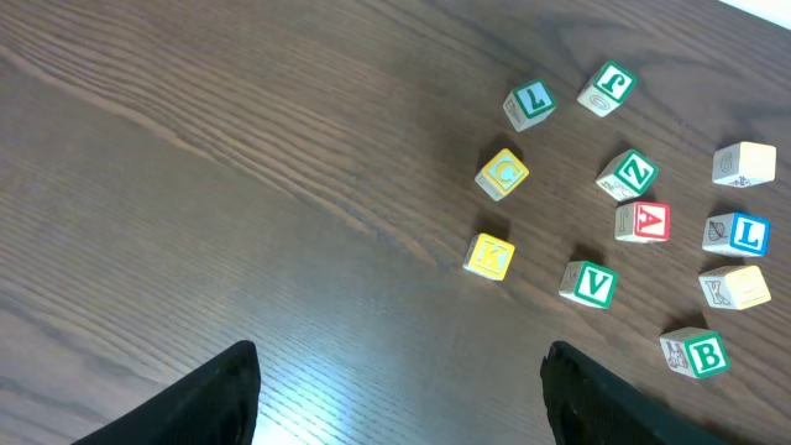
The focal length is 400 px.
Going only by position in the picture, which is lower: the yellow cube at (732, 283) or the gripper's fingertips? The gripper's fingertips.
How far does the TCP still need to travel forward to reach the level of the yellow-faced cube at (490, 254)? 20.8 cm.
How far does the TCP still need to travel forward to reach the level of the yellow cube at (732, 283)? 19.8 cm.
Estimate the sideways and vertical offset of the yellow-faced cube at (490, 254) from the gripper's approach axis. Right by 7.3 cm / down by 9.2 cm.
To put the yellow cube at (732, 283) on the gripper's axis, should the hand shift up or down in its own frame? Down.
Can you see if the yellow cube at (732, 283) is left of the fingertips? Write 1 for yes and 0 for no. 0
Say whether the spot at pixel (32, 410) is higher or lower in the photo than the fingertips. Lower.
